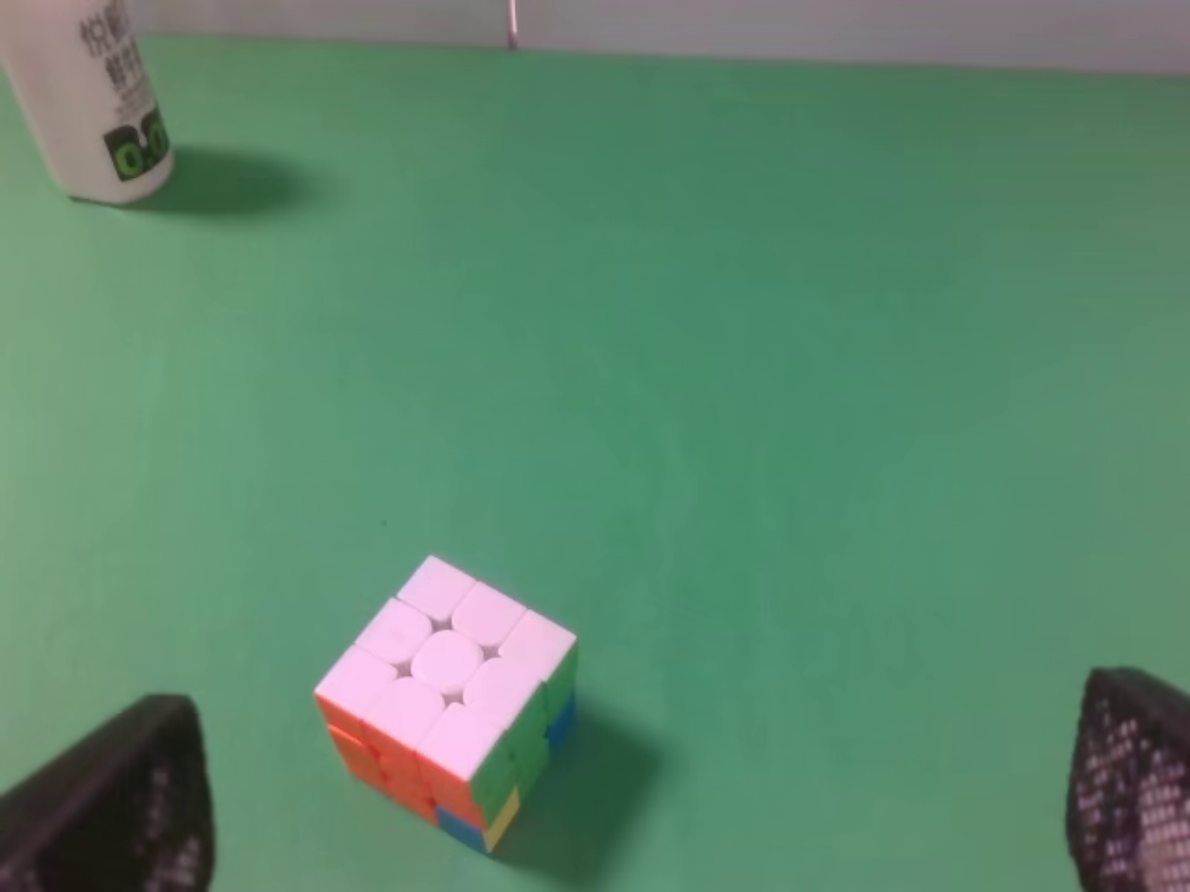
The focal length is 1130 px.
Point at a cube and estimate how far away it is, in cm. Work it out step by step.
Pixel: (449, 701)
Edge pixels: (389, 796), (512, 599)
Apparent size = √((512 - 389)² + (796 - 599)²) = 232 px
Physical size ≈ 7.4 cm
Distance = focal length × physical size / apparent size = 1130 × 7.4 / 232 = 36.0 cm
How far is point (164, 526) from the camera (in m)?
0.431
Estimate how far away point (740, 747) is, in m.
0.379
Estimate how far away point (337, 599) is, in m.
0.412
